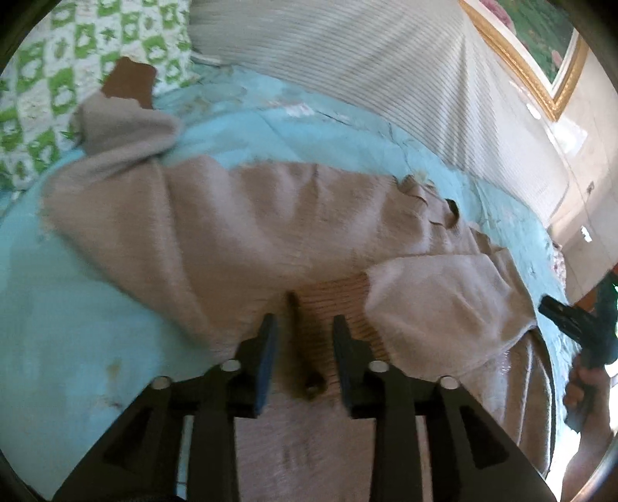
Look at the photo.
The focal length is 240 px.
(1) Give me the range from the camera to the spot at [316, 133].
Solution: ~0.300 m
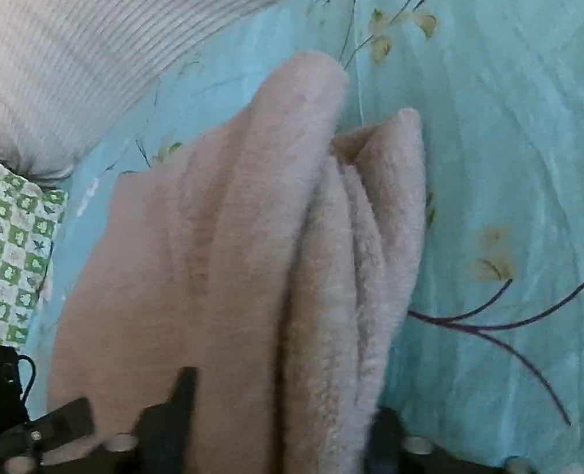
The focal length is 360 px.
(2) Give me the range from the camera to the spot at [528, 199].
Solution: ~0.094 m
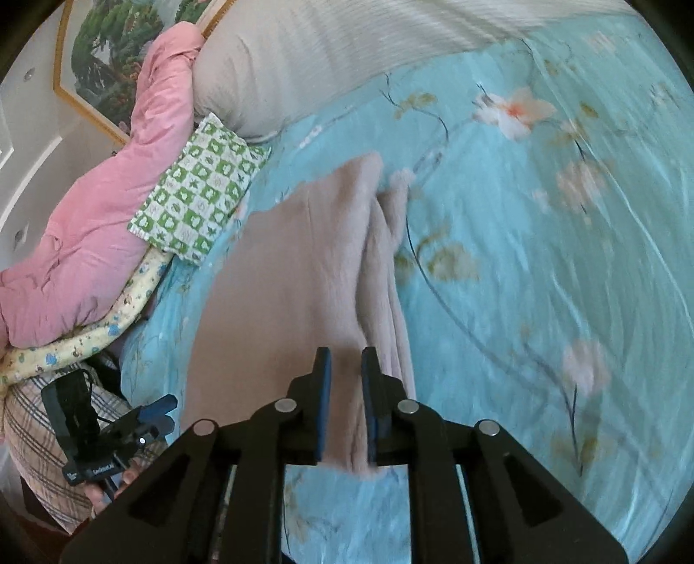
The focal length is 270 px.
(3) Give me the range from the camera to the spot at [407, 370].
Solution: ~0.154 m
